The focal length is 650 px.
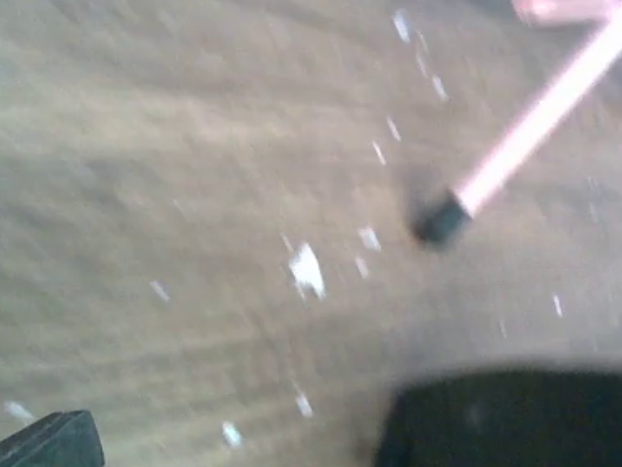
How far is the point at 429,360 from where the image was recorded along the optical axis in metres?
0.30

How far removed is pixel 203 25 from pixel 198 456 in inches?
7.53

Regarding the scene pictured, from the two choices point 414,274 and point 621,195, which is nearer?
point 414,274

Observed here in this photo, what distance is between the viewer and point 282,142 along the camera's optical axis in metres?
0.30

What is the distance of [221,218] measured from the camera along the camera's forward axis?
0.887ft

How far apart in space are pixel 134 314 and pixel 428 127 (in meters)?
0.21

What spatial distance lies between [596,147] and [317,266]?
0.31 meters

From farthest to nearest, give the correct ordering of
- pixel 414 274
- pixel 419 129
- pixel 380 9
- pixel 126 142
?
pixel 380 9, pixel 419 129, pixel 414 274, pixel 126 142

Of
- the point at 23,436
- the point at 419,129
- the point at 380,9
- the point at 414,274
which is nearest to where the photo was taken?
the point at 23,436

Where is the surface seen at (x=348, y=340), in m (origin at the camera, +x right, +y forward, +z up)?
(0.017, 0.280, -0.046)

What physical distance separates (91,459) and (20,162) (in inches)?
6.39

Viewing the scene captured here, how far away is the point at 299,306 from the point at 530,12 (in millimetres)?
286

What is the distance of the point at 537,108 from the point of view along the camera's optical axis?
303mm

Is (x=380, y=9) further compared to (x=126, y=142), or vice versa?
(x=380, y=9)

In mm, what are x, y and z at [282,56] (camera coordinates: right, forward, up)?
(-14, 329, 90)

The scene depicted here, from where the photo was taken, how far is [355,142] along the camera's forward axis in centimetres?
33.3

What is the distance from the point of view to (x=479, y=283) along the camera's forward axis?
0.34 m

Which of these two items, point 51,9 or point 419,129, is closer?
point 51,9

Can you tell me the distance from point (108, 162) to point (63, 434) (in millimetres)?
176

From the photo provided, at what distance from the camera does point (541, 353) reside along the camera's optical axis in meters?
0.35

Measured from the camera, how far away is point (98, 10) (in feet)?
0.91

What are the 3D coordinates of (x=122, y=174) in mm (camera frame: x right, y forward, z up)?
(-70, 254, 23)

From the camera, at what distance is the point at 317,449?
9.91 inches
